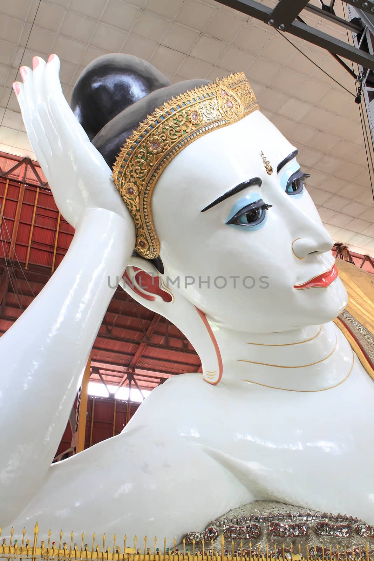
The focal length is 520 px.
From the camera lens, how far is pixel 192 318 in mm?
2975

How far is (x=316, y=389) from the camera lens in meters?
2.79

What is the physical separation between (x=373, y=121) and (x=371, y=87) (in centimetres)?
52

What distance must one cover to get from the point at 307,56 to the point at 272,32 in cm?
98

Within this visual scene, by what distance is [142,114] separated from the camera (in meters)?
2.69

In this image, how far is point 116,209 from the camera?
2.62 meters

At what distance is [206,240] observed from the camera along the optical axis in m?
2.55

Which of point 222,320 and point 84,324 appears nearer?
point 84,324

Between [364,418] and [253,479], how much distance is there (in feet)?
2.15

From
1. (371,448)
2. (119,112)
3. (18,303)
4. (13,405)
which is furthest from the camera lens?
(18,303)

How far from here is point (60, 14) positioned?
9.45 meters

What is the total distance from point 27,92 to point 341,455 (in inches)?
98.0

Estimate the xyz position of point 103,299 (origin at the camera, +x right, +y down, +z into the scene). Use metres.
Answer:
(-0.37, 0.08, 2.32)

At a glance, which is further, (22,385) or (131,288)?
(131,288)

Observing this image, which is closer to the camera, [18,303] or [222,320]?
[222,320]

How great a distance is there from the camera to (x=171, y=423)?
8.84 ft

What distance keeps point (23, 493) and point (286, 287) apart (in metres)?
1.44

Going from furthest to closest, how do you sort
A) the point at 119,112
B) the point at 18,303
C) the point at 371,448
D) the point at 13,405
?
the point at 18,303, the point at 119,112, the point at 371,448, the point at 13,405

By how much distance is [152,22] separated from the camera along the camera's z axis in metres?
9.65

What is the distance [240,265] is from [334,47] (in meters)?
3.84

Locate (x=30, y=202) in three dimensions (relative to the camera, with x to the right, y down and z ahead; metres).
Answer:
(-4.32, -2.15, 14.40)

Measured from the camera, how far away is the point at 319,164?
13164 millimetres

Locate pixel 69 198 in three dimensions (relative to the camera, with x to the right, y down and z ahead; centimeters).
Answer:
(-60, -42, 265)
